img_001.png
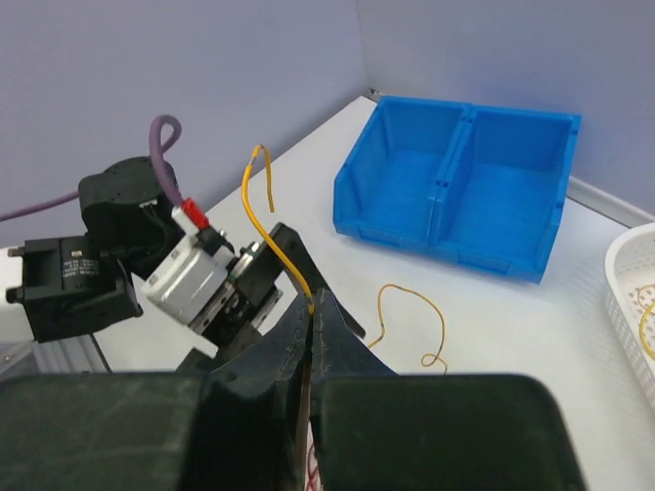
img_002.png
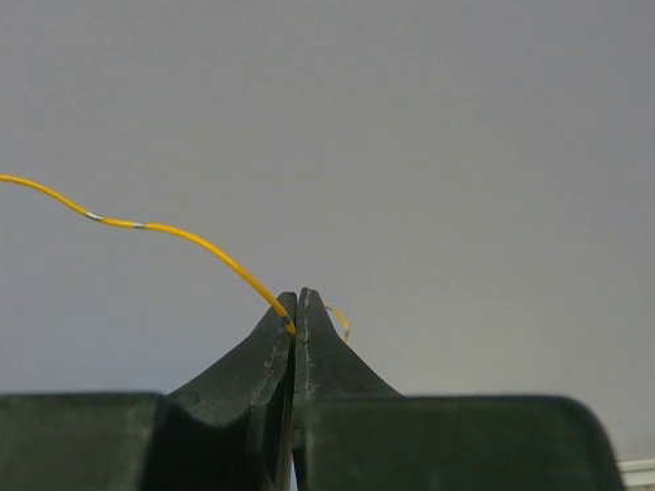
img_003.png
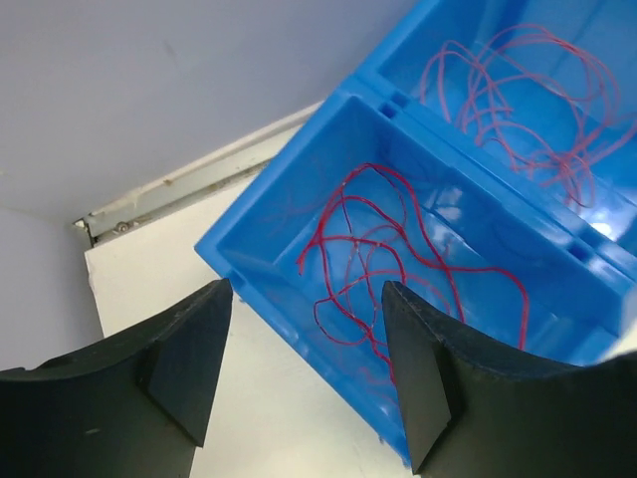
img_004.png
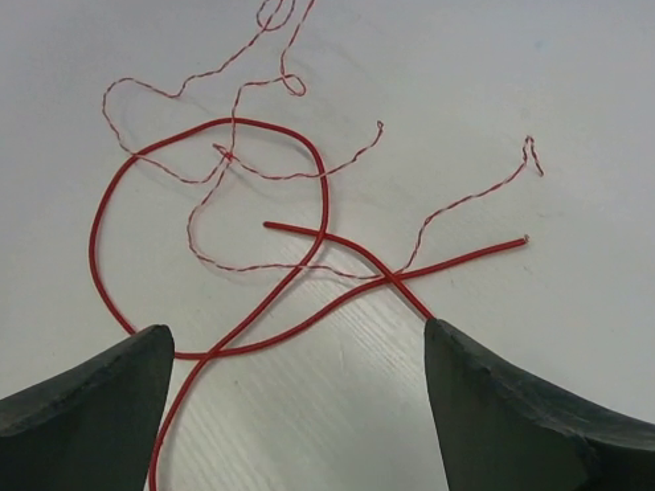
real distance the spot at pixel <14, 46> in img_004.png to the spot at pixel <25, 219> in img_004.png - 0.150 m.
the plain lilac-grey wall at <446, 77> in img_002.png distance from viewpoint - 0.382 m.
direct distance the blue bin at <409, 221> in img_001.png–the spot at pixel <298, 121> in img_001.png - 0.341 m.
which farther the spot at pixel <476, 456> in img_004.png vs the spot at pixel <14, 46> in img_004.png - The spot at pixel <14, 46> in img_004.png.
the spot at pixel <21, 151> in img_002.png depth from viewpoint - 0.467 m.
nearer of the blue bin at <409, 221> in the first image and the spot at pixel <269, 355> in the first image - The spot at pixel <269, 355> in the first image.
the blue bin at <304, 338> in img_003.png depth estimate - 0.231 m.
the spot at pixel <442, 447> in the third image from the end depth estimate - 0.032 m.
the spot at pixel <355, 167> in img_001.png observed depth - 0.631 m.
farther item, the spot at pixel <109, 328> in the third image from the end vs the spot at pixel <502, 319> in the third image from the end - The spot at pixel <109, 328> in the third image from the end.
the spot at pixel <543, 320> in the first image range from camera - 0.530 m.
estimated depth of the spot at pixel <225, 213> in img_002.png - 0.478 m.
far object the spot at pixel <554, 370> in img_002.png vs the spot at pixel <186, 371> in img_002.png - The spot at pixel <186, 371> in img_002.png.
